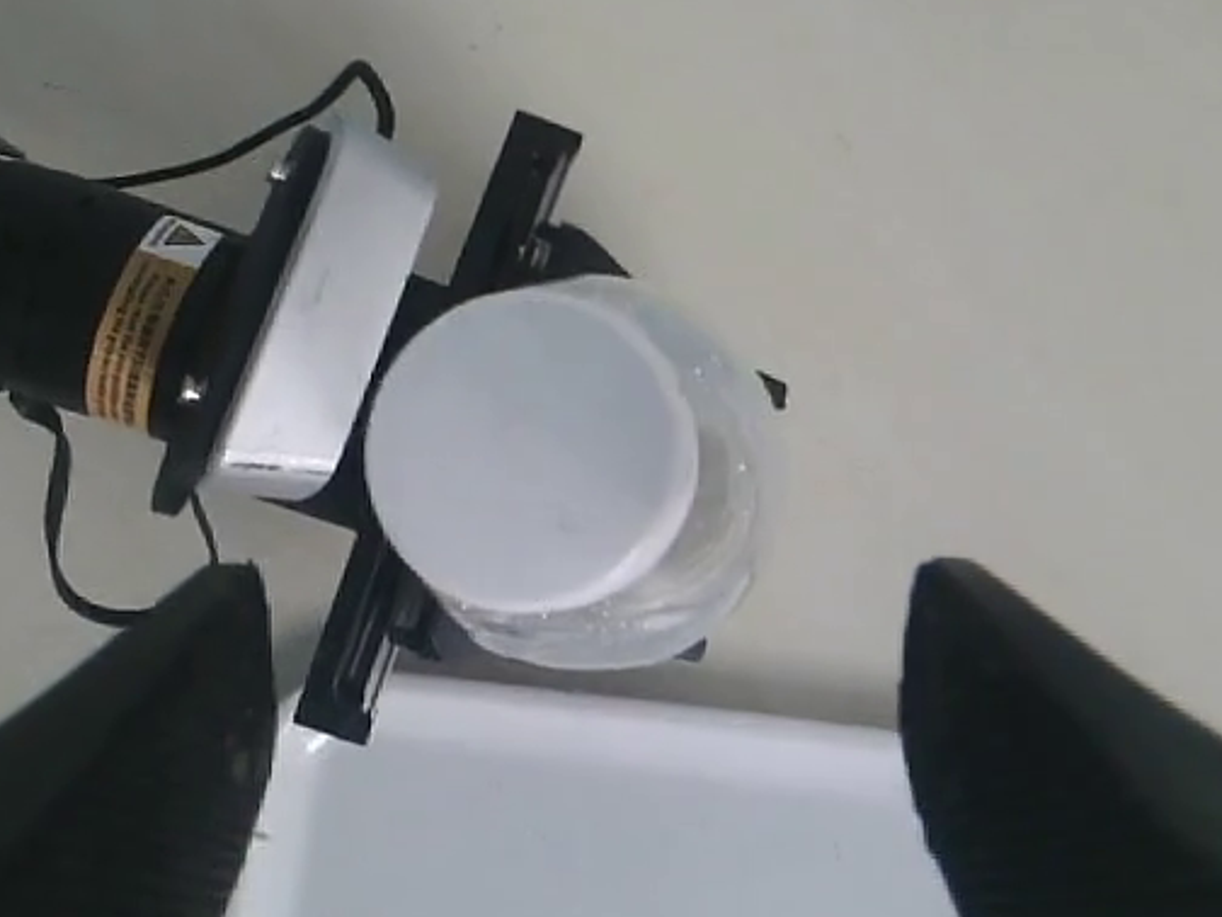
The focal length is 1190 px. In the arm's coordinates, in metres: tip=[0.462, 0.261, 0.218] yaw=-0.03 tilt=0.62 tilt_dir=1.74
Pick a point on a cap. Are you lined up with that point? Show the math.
Cap: pixel (532, 454)
Going straight down, the gripper lands at: (639, 642)
Error right in the image ≈ -0.009 m
Error up in the image ≈ 0.022 m
Image right, in the arm's axes = (cos(yaw), sin(yaw)) = (cos(-0.03), sin(-0.03)) = (1.000, -0.030)
Image up, in the arm's axes = (-sin(yaw), cos(yaw)) = (0.030, 1.000)
Move = error right × image right + error up × image up = -0.009 × (1.000, -0.030) + 0.022 × (0.030, 1.000) = (-0.008, 0.022) m
New position = tip + move = (0.462, 0.261) + (-0.008, 0.022) = (0.454, 0.283) m
Distance to move = √((-0.008)² + 0.022²) = 0.023 m
Lined up (within 0.02 m)? 0.023 ≥ 0.02, so no
